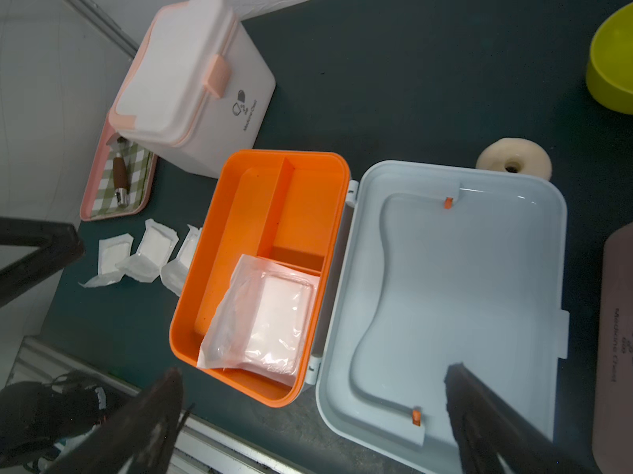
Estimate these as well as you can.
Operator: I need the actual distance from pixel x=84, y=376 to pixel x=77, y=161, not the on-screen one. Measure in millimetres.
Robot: Roughly 466 millimetres in a straight line.
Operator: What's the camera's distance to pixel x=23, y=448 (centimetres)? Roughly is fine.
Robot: 34 centimetres from the camera.
